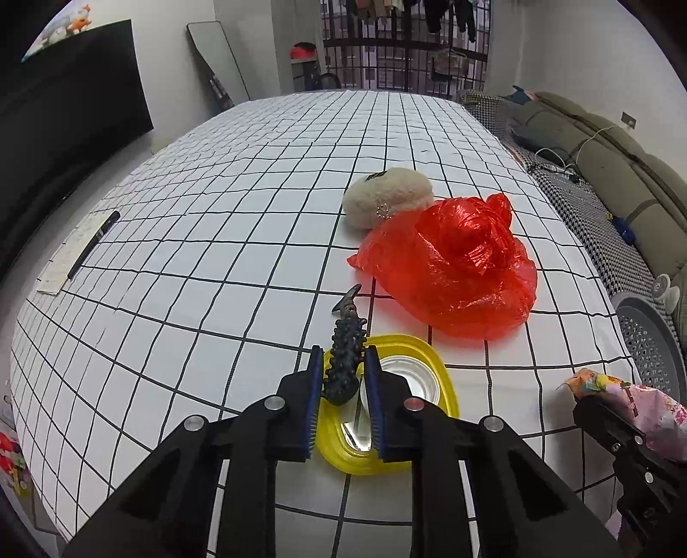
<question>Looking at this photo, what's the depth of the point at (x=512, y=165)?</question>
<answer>Maybe 13.4 in.</answer>
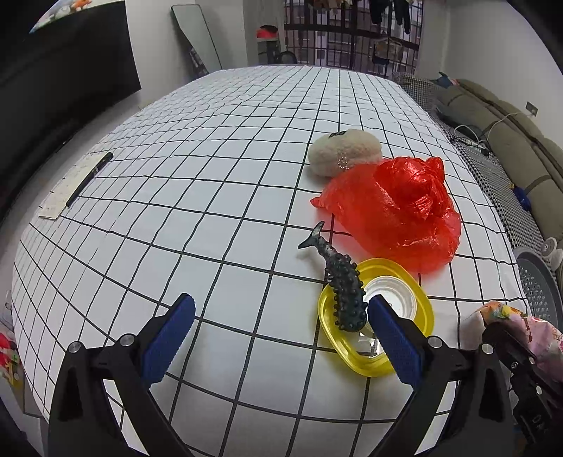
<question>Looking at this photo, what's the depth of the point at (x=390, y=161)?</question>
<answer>Maybe 5.0 in.</answer>
